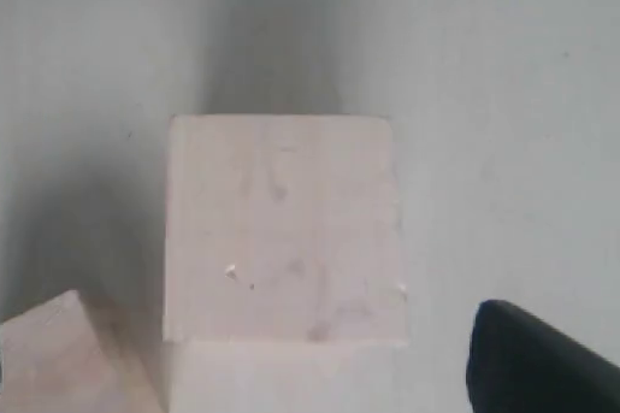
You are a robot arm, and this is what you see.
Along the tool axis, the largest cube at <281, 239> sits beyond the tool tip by seven centimetres.
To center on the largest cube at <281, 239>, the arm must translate right.
